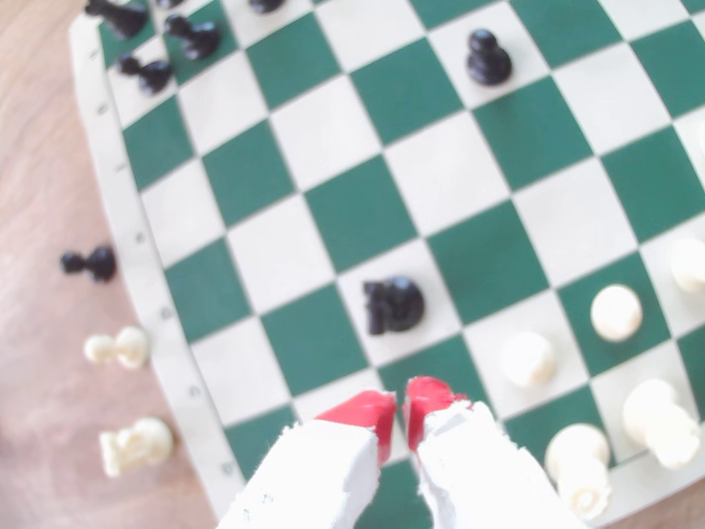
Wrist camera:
Q1. Guess how far the spot at pixel (571, 396) is from the lens. In centimeters, please. Tell me briefly.
A1. Close to 20.5 centimeters.

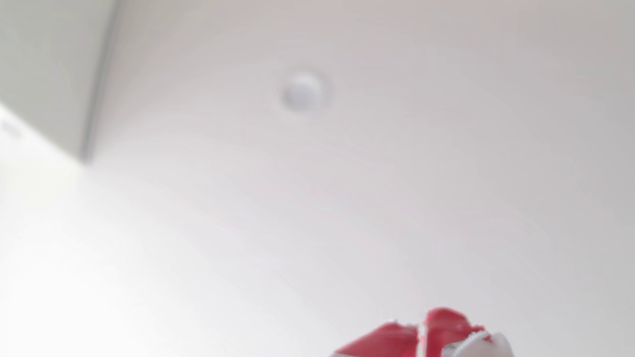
Q2. Guess how far the spot at pixel (488, 166) is from the lens. In centimeters, please. Tell me briefly.
A2. Close to 57.7 centimeters.

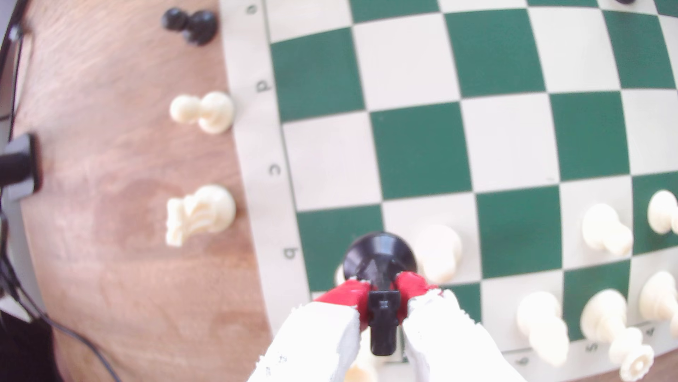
Q3. Guess how far the spot at pixel (177, 67) is from the lens. In centimeters, please. Tell me briefly.
A3. Close to 18.3 centimeters.

